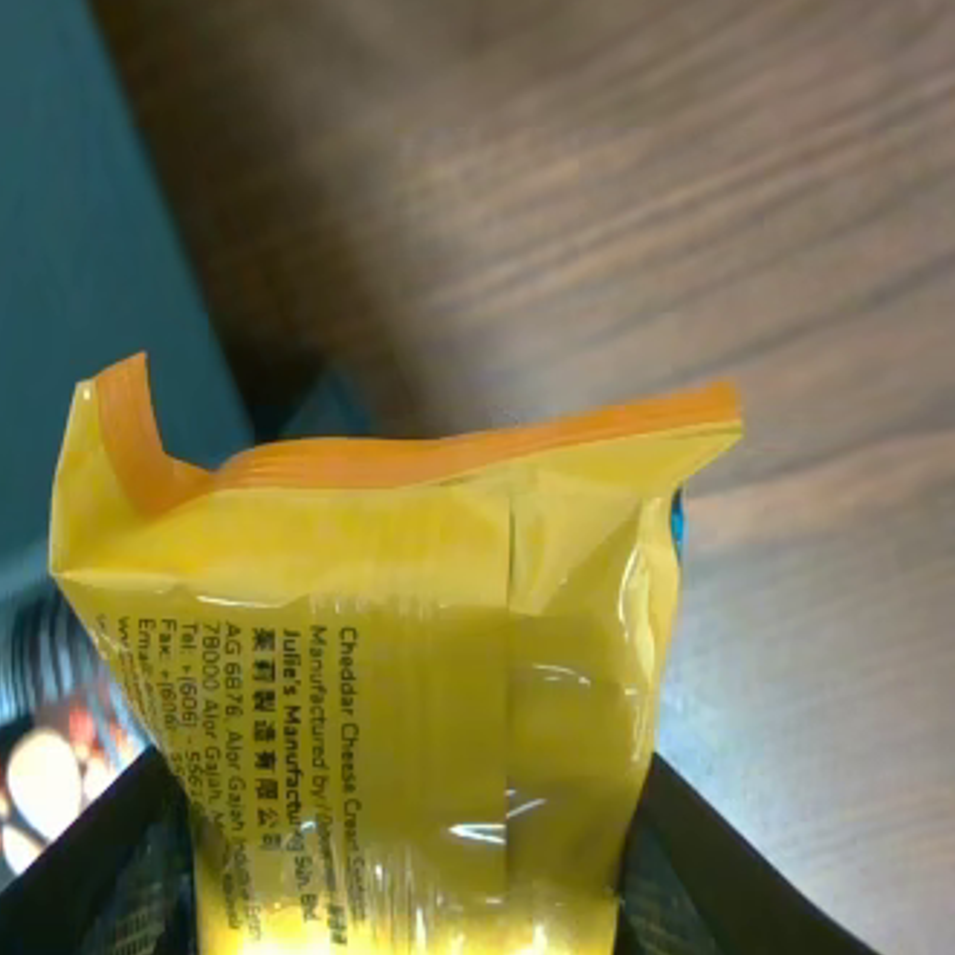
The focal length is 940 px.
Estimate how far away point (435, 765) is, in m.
0.076
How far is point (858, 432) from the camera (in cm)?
21.3
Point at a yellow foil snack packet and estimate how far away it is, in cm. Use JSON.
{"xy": [377, 609], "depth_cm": 7.3}
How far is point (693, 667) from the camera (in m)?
0.234
